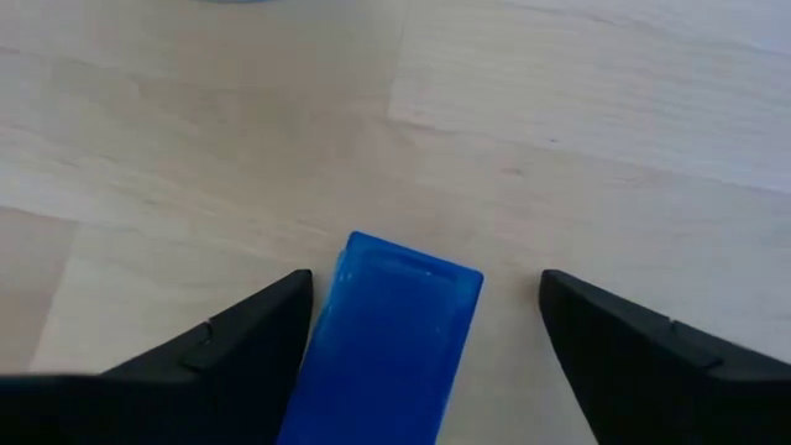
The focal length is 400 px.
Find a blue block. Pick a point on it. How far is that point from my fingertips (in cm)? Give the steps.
Where the fingertips would meet: at (433, 288), depth ~ 10.9 cm
Blue block: at (386, 340), depth ~ 8.7 cm
Ahead = object depth - fingertip depth = 8.7 - 10.9 = -2.2 cm
Right of the fingertips ~ -1.2 cm
Down from the fingertips ~ 0.8 cm
Total distance = sqrt(ahead**2 + right**2 + down**2) = sqrt((-2.2)**2 + (-1.2)**2 + 0.8**2) = 2.6 cm
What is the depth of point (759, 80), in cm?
12.0
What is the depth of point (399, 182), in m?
0.11
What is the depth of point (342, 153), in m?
0.11
